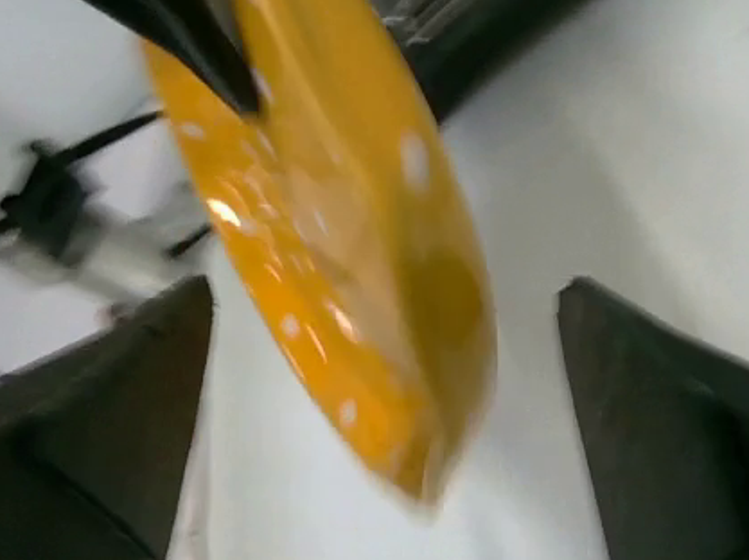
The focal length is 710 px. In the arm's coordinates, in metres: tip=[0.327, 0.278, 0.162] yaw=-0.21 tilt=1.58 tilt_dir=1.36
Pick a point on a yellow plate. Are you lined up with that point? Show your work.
Yellow plate: at (379, 232)
Where the gripper would land if lowered vertically: (412, 310)
Offset right in the image ≈ 0.005 m (measured in the arm's xy plane; from this camera angle, the point appears left of the landing spot)
Offset up in the image ≈ 0.009 m
Image right, in the arm's axes = (cos(yaw), sin(yaw)) = (cos(-0.21), sin(-0.21)) = (0.978, -0.208)
Image up, in the arm's axes = (-sin(yaw), cos(yaw)) = (0.208, 0.978)
Move = offset right × image right + offset up × image up = 0.005 × (0.978, -0.208) + 0.009 × (0.208, 0.978) = (0.007, 0.008) m
New position = tip + move = (0.327, 0.278) + (0.007, 0.008) = (0.334, 0.286) m
Length of the move = √(0.007² + 0.008²) = 0.011 m
Lined up (within 0.02 m)? 0.011 < 0.02, so yes
